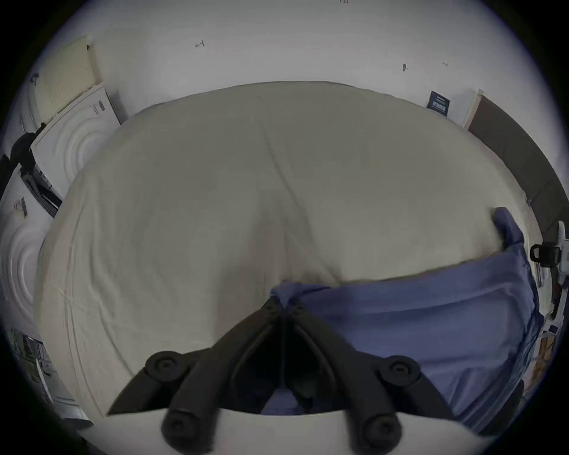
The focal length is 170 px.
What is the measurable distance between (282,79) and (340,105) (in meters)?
0.441

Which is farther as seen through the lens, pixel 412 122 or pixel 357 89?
pixel 357 89

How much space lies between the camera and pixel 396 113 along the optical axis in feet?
1.182

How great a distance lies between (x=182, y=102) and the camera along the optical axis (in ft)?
1.616

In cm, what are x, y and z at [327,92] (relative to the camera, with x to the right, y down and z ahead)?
(14.0, -44.6, 42.4)

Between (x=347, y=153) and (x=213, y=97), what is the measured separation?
564mm

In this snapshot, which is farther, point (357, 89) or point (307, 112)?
point (357, 89)

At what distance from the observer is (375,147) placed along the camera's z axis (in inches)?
9.35

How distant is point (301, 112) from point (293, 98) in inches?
4.88

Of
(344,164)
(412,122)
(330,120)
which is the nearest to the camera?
(344,164)

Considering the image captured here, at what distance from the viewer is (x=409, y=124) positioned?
0.320 m

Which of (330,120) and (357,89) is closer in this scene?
(330,120)

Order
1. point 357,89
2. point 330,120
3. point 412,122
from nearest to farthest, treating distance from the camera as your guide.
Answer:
point 330,120 < point 412,122 < point 357,89

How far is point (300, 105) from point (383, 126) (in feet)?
0.648

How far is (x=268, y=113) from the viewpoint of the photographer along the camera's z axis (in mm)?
304

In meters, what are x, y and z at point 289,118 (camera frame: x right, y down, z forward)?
(0.008, -0.215, 0.284)

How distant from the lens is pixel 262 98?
0.378 m

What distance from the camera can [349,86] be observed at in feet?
1.766

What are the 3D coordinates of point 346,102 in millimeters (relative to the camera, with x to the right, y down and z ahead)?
(174, -356, 368)

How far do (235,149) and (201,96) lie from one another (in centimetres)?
59.3

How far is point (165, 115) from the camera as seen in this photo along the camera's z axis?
40.3cm

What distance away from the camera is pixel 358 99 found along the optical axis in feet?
1.327

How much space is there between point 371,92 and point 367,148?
1.933ft
